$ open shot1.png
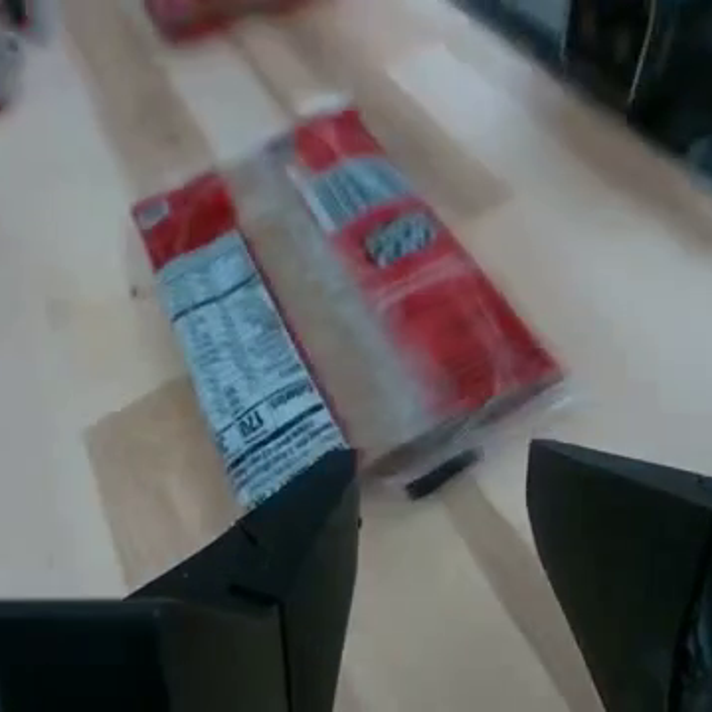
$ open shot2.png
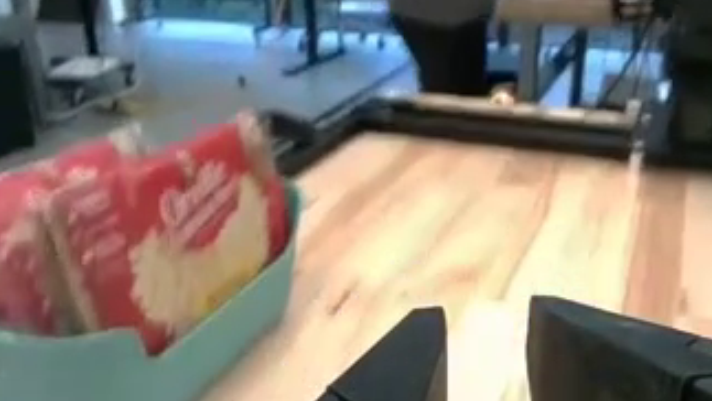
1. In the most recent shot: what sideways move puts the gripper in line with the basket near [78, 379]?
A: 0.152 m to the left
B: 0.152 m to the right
A
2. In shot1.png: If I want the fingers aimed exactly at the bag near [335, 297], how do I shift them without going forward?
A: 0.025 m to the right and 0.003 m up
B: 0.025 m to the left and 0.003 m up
B
